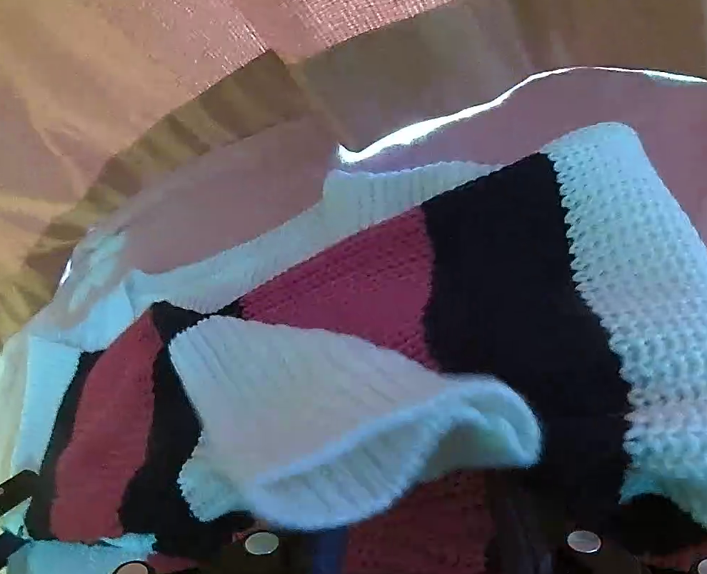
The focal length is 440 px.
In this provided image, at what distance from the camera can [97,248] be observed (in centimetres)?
44.5

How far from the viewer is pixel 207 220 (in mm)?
334

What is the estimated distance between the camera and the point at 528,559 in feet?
0.210

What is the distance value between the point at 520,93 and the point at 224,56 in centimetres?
20.9

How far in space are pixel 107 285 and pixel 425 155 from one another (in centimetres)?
32.3

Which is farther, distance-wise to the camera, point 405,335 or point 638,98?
point 638,98

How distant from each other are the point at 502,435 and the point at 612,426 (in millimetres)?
27

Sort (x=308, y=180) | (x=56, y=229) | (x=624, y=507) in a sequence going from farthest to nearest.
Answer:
(x=56, y=229) > (x=308, y=180) > (x=624, y=507)

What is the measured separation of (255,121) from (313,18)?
0.153 meters

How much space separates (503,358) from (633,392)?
0.126 ft

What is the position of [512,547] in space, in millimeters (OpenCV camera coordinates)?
(31, 52, 73)

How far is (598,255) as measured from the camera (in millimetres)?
123

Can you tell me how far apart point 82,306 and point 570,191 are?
0.449 meters

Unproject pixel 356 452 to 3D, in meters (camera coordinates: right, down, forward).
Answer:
(0.000, 0.037, 0.094)

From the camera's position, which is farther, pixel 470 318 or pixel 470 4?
pixel 470 4

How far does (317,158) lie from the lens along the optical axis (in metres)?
0.303

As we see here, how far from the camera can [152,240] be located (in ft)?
1.225

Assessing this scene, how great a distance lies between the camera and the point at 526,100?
0.235 meters

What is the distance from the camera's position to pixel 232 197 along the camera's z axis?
0.332m

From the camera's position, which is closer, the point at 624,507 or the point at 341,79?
the point at 624,507

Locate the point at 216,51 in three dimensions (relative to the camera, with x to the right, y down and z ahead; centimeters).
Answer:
(-10.6, -17.6, 28.2)

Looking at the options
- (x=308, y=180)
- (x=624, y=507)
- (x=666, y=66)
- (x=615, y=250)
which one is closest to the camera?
(x=624, y=507)

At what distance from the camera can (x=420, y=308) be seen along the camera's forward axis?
146 millimetres
